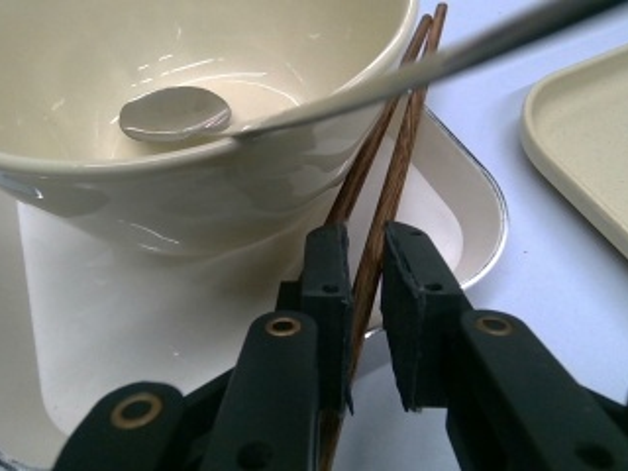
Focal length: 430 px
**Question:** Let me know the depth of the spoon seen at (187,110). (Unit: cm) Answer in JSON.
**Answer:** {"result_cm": 14.9}

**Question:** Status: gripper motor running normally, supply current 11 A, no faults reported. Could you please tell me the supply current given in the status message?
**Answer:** 11 A

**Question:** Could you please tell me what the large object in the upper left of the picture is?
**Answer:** It is a cream-coloured bowl.

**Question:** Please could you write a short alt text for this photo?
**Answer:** Robot gripper near chopsticks and tableware

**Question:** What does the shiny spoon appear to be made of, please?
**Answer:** It appears to be made of metal.

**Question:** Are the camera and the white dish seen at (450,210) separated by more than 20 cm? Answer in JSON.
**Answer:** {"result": false}

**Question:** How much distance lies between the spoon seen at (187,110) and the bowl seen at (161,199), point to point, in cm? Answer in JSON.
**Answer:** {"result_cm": 8.0}

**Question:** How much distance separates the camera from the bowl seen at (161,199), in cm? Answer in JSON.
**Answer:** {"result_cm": 8.0}

